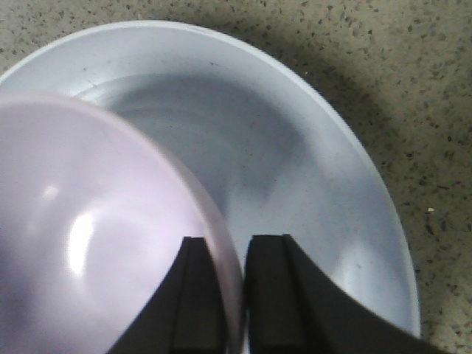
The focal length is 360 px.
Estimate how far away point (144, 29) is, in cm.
15.5
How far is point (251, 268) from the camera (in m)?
0.097
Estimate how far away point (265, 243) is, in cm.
10.8
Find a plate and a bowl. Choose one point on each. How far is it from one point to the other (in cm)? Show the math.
Plate: pixel (282, 166), depth ≈ 15.9 cm
Bowl: pixel (100, 206), depth ≈ 15.8 cm
Difference across the image ≈ 8.1 cm
Depth difference = 15.9 - 15.8 = 0.1 cm
Total distance = √(difference across the image² + depth difference²) = √(8.1² + 0.1²) = 8.1 cm
